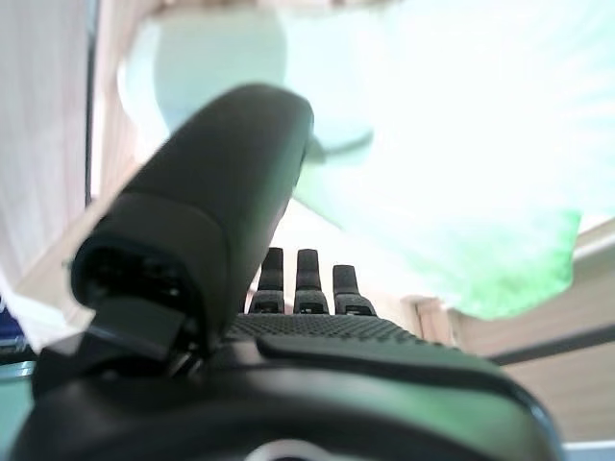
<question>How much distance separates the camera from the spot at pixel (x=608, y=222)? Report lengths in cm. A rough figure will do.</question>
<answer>About 22 centimeters</answer>
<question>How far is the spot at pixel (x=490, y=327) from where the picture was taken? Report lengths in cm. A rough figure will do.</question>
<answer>About 28 centimeters</answer>
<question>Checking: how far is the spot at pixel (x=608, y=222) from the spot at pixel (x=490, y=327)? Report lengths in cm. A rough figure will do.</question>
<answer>About 13 centimeters</answer>
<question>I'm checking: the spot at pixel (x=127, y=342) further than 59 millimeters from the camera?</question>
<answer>No</answer>
